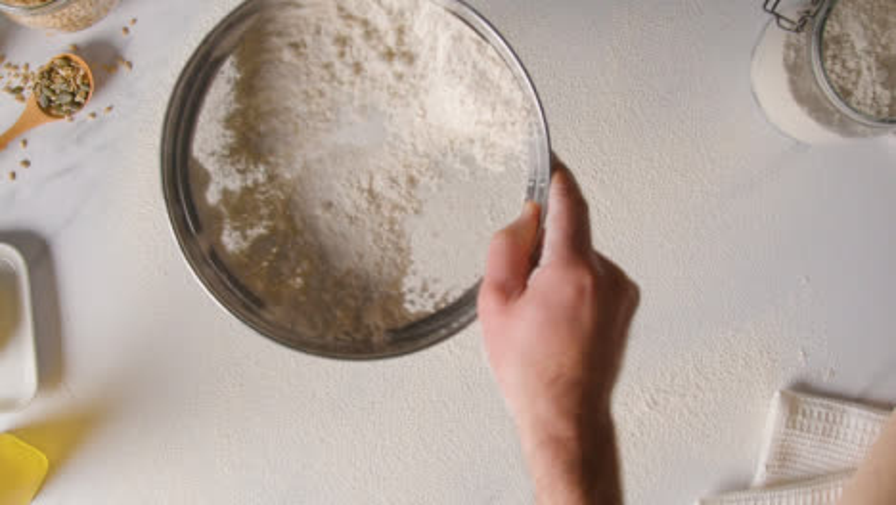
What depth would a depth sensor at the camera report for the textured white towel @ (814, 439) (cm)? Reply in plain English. 59.2cm or so.
